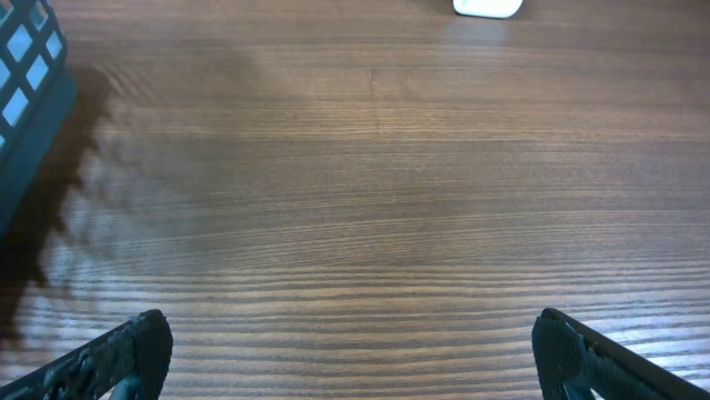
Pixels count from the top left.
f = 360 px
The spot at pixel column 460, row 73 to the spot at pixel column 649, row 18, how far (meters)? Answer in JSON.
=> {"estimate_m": 0.350}
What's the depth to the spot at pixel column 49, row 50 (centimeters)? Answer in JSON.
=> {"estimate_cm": 26.5}
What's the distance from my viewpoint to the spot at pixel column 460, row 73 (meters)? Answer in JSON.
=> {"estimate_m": 0.388}
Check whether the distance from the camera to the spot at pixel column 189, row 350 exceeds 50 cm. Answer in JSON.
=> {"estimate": false}
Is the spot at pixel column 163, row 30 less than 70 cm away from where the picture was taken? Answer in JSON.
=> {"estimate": true}
